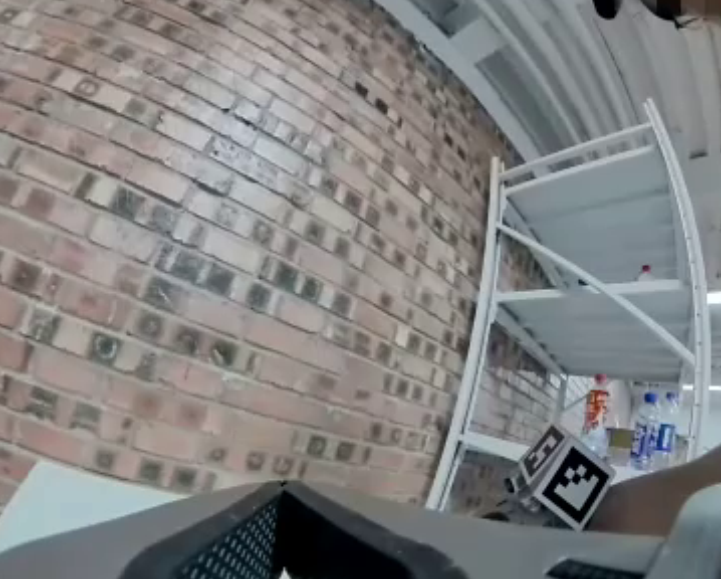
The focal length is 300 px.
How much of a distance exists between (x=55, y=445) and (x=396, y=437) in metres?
0.748

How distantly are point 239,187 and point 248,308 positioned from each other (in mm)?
242

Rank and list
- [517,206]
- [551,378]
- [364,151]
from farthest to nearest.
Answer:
[551,378]
[517,206]
[364,151]

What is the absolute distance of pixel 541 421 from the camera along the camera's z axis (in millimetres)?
1403

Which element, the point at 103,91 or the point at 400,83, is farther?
the point at 400,83

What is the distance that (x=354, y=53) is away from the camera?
83.8cm

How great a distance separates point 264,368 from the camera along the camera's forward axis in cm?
54.1

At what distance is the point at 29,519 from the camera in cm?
15.0

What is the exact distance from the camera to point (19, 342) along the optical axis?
0.275m

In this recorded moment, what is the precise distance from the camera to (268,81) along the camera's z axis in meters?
0.632

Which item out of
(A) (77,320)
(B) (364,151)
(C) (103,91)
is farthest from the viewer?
(B) (364,151)

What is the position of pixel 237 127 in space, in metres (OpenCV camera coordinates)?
(-0.241, -0.348, 0.568)

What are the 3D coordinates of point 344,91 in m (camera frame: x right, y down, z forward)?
(-0.023, -0.548, 0.779)

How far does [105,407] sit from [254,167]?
0.535m

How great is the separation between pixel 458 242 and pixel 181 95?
86.8 centimetres

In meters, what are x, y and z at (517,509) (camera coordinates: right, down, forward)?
(0.172, 0.216, 0.261)

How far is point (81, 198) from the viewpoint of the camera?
0.365 meters

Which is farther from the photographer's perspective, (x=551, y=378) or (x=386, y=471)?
(x=551, y=378)

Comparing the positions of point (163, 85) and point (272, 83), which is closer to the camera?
point (163, 85)

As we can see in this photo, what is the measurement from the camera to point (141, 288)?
16.44 inches

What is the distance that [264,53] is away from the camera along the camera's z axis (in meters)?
0.636

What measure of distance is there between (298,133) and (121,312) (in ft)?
1.777

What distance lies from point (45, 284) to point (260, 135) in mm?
511
